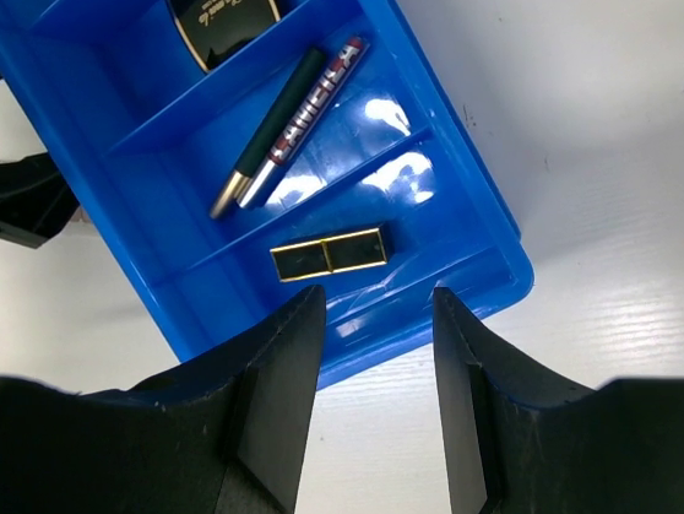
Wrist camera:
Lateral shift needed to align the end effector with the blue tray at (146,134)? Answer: left: 14.1 centimetres
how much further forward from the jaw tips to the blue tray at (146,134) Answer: around 14.2 centimetres
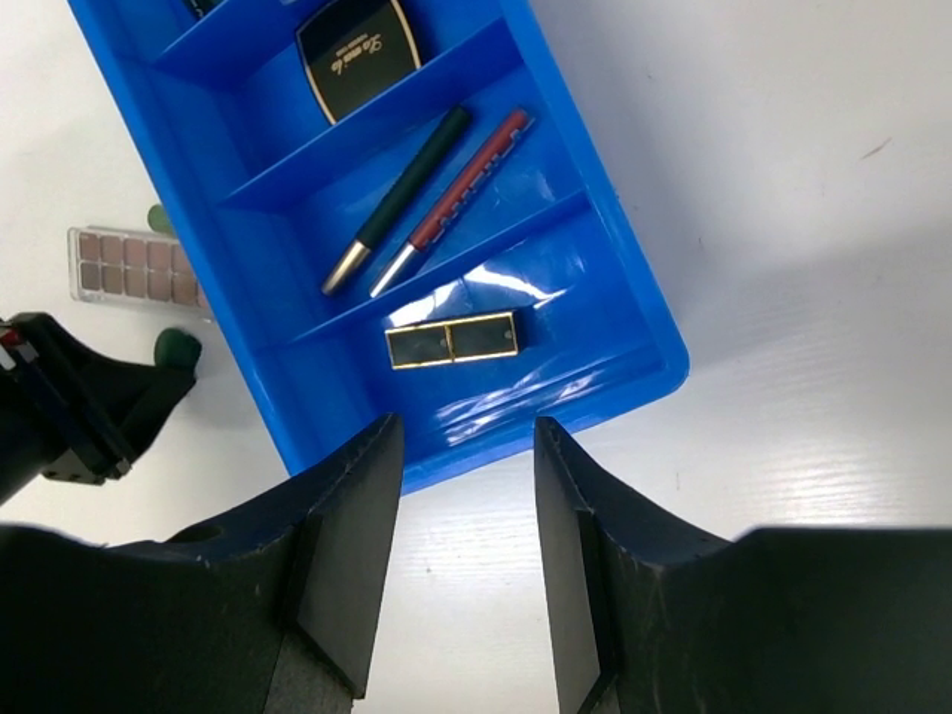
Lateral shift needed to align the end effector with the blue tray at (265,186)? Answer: left: 11.3 centimetres
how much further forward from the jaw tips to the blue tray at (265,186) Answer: around 18.2 centimetres
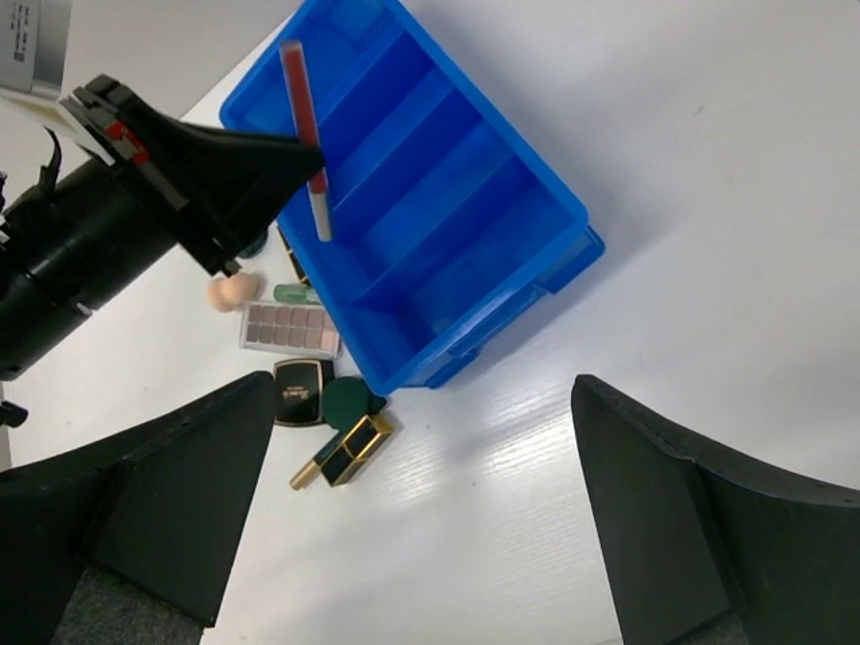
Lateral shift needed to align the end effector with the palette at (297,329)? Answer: left: 14.3 centimetres
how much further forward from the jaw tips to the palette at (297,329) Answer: around 25.5 centimetres
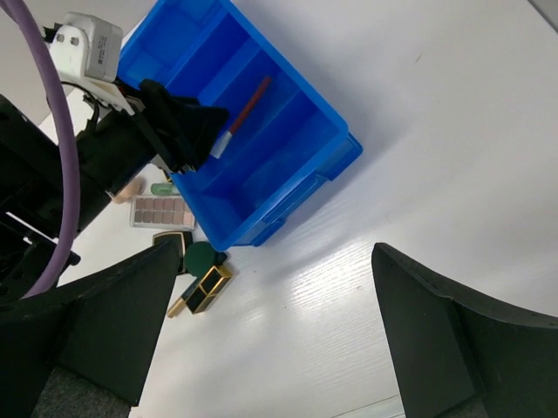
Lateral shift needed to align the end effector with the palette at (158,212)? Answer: left: 19.8 centimetres
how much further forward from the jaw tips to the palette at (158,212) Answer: around 25.5 centimetres
